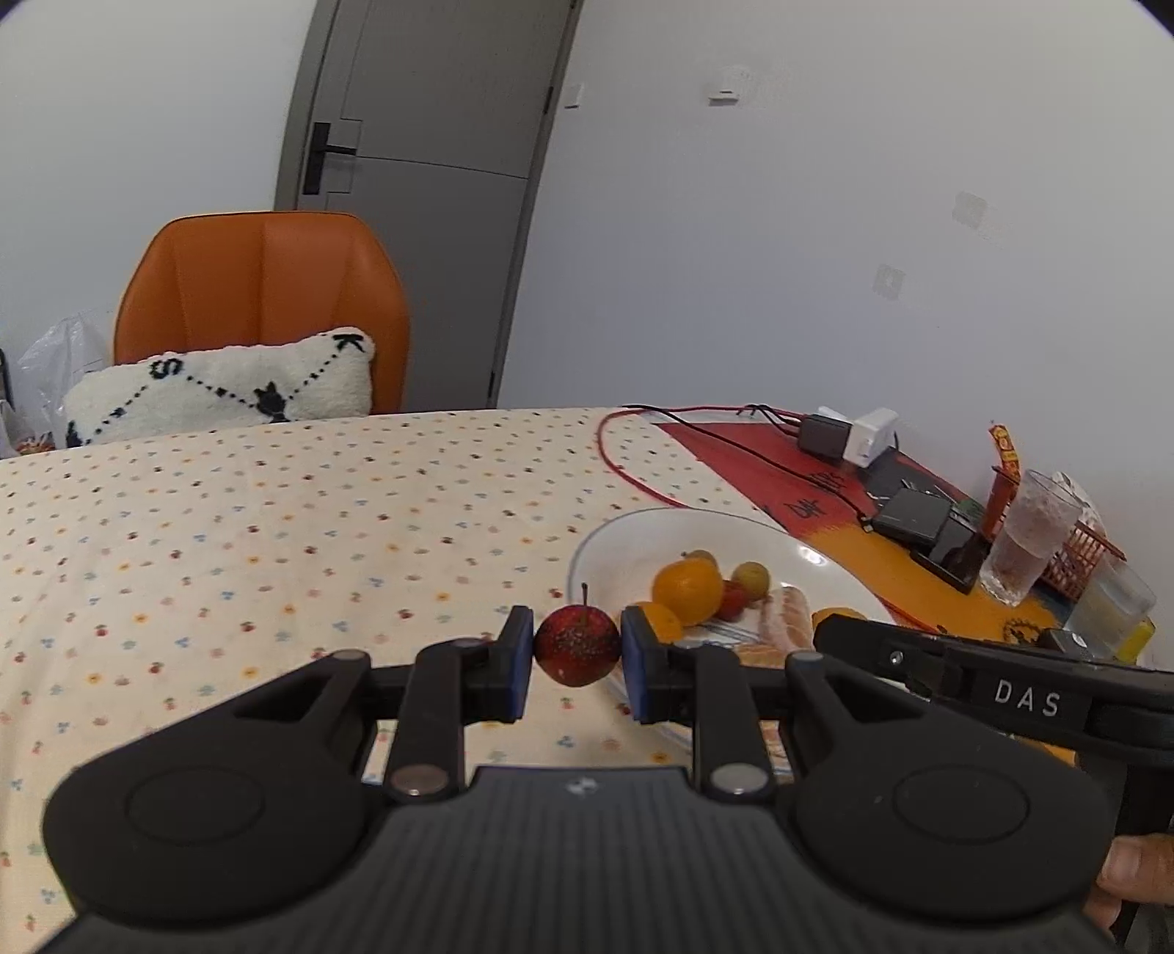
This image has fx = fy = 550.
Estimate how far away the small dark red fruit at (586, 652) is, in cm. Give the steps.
Physical size: about 2.2 cm
Endpoints: (551, 613), (606, 675)
Size in the image = sqrt((606 - 551)^2 + (675 - 613)^2) = 83 px
Distance from the camera = focal length * physical size / size in the image = 550 * 2.2 / 83 = 14.6 cm
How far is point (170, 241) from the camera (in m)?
0.575
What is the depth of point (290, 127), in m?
1.183
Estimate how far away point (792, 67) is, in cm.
81.4
